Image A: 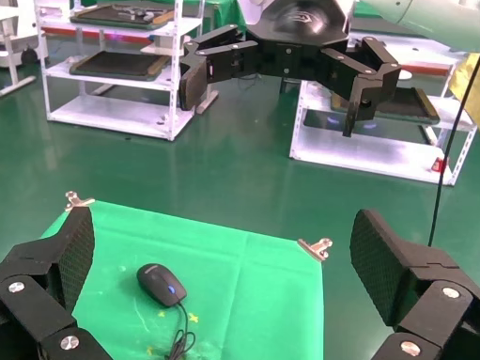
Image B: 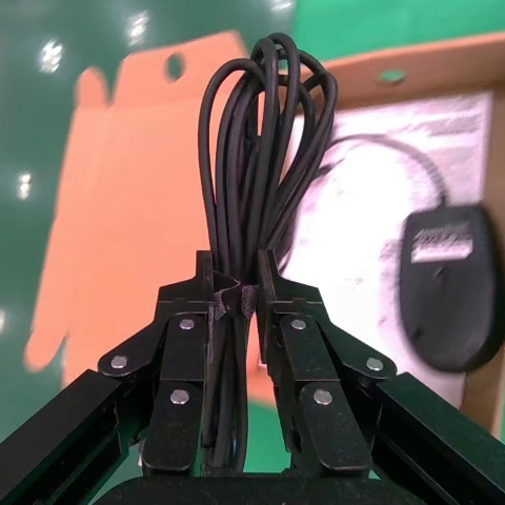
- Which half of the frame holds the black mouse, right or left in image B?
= right
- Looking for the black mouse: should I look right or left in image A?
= left
